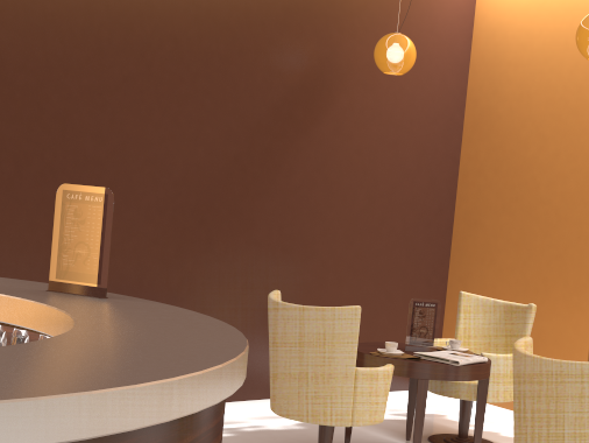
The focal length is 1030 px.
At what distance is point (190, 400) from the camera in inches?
95.9

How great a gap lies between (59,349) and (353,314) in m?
2.98

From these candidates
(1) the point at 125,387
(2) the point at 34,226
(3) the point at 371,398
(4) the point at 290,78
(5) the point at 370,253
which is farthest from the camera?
(5) the point at 370,253

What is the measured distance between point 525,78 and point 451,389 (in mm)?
2653

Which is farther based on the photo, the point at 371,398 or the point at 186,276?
the point at 186,276

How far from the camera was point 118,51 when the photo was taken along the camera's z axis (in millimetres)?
6364

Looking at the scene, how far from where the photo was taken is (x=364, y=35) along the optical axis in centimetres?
781

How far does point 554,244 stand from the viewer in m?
7.62

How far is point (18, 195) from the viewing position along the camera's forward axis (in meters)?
5.87

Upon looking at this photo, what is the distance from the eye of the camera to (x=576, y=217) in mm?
7472

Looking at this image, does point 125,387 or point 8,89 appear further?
point 8,89

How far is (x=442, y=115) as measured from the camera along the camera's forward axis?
8362 mm

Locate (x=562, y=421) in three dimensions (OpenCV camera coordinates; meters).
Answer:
(1.11, 0.82, 4.17)

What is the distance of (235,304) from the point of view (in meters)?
7.22

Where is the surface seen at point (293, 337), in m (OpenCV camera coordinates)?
(0.00, 0.63, 5.58)

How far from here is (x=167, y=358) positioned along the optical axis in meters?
2.63

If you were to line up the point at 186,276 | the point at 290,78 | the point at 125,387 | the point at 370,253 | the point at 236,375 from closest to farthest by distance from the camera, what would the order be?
the point at 125,387
the point at 236,375
the point at 186,276
the point at 290,78
the point at 370,253

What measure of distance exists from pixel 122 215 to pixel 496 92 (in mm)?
3341

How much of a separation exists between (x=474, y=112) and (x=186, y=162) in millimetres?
2733

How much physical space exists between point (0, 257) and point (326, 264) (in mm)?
2685

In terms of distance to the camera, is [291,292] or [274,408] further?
[291,292]

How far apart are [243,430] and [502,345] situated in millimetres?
1905

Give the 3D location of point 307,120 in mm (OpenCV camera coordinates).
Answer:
(100, -727, 7526)
